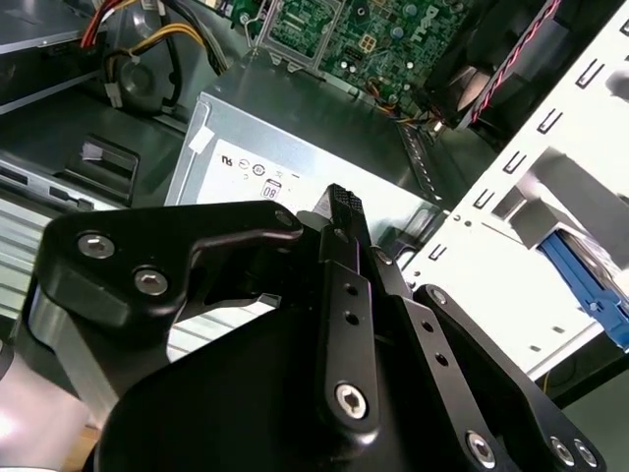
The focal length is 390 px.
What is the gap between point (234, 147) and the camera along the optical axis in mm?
201

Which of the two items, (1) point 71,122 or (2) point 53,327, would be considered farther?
(1) point 71,122

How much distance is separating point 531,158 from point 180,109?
0.282 metres

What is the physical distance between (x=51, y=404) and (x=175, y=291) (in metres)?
0.424

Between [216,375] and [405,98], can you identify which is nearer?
[216,375]

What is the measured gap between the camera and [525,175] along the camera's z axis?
36.2cm

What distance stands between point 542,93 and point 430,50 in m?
0.149

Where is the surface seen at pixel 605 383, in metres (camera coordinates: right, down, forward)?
(1.302, 0.662, 1.711)

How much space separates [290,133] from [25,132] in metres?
0.181

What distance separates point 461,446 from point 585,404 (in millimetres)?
2237

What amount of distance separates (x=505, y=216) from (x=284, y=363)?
12.65 inches

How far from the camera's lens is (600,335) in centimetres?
158.5

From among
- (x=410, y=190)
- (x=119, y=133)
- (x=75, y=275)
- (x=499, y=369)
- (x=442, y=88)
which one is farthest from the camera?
(x=119, y=133)

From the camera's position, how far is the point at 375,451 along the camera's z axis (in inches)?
2.57

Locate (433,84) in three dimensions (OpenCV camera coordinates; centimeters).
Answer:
(7.8, -9.7, 24.9)

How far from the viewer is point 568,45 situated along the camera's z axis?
16.1 centimetres

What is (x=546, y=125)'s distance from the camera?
0.170 meters

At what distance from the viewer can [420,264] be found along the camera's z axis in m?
0.217

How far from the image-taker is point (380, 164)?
8.71 inches

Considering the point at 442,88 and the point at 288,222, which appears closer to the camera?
the point at 288,222

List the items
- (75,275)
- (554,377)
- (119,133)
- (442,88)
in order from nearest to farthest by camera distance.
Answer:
(75,275)
(442,88)
(119,133)
(554,377)

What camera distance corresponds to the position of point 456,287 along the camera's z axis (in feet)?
1.472

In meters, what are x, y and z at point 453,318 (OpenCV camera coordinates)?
(0.039, 0.024, 0.109)
